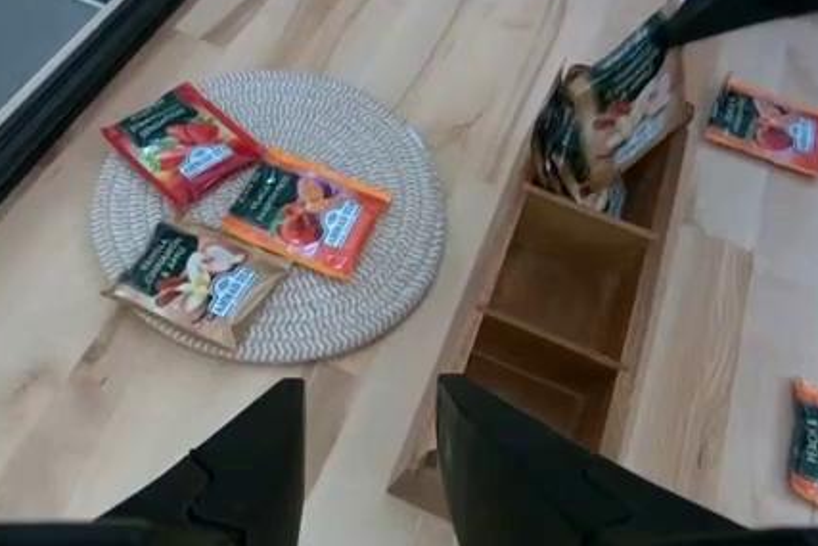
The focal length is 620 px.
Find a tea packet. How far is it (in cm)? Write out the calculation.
Pixel: (202, 280)
Edges: (143, 253), (262, 307)
Span in pixels = √((262 − 143)² + (307 − 253)²) = 131 px
Actual span ≈ 7.0 cm
Distance from the camera = focal length × actual span / span in pixels = 620 × 7.0 / 131 = 33.1 cm
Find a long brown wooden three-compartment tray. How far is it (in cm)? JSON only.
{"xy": [546, 340], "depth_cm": 27.7}
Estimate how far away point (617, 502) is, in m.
0.063
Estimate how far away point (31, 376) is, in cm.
30.4
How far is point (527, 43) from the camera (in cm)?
43.8
